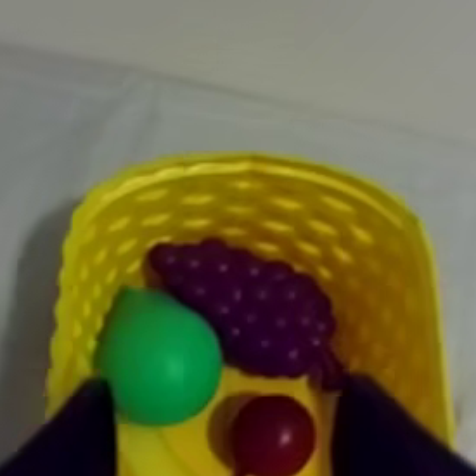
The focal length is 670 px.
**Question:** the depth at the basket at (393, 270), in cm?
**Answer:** 37.8

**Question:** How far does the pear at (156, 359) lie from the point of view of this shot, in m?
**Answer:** 0.350

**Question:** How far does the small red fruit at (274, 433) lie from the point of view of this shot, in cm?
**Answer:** 36.5

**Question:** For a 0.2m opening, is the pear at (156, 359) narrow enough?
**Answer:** yes

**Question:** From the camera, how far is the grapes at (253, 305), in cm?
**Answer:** 39.3

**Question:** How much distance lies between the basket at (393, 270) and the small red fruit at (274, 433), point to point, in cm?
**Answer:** 11.6

